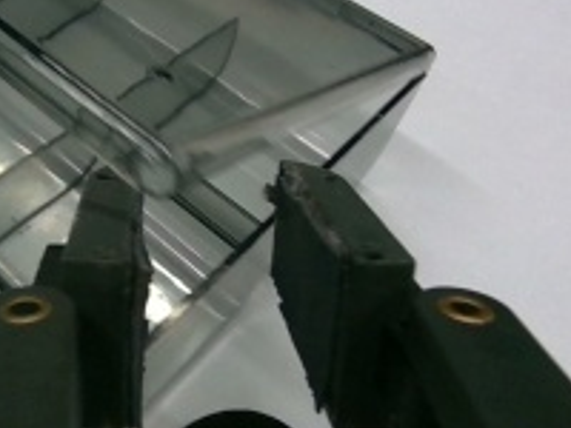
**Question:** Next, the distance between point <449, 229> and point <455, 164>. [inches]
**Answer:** About 1.1 inches.

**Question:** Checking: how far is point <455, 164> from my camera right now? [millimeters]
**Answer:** 223 millimeters from the camera.

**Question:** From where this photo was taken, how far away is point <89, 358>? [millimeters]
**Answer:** Roughly 73 millimeters.

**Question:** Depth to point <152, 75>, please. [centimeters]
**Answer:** It's roughly 20.2 centimeters from the lens.

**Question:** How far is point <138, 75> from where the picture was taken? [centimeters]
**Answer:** 21.2 centimeters.

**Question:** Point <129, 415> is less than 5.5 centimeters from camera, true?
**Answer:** No.

